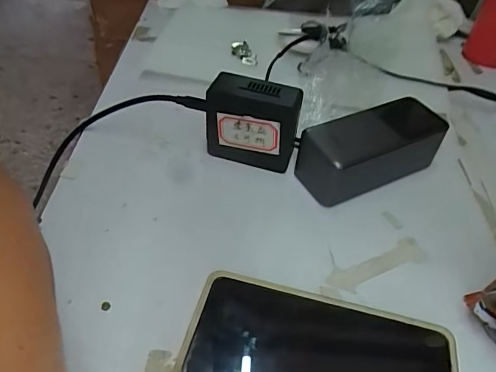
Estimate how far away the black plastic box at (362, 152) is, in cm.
38.0
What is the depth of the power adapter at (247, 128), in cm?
37.6
